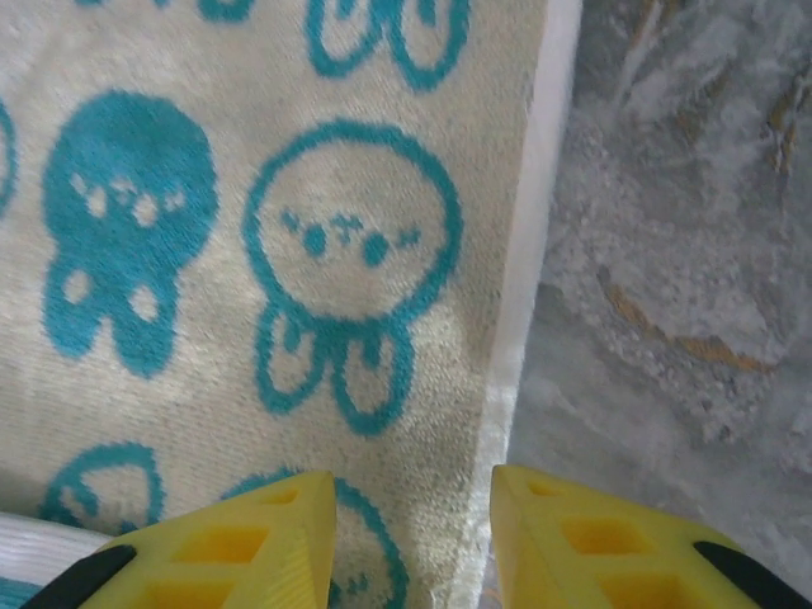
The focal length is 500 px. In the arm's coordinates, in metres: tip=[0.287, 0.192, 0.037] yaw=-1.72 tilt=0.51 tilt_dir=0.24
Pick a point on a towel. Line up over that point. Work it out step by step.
Towel: at (274, 208)
Where the gripper would land: (429, 464)
Offset right in the image ≈ -0.035 m
Offset up in the image ≈ 0.059 m
Image right, in the arm's axes = (cos(yaw), sin(yaw)) = (cos(-1.72), sin(-1.72)) = (-0.149, -0.989)
Image up, in the arm's axes = (-sin(yaw), cos(yaw)) = (0.989, -0.149)
Move = offset right × image right + offset up × image up = -0.035 × (-0.149, -0.989) + 0.059 × (0.989, -0.149) = (0.064, 0.026) m
Goal = tip + move = (0.287, 0.192) + (0.064, 0.026) = (0.351, 0.218) m
Distance to move = √(0.064² + 0.026²) = 0.069 m
Lined up before the move (within 0.02 m)? 0.069 ≥ 0.02, so no
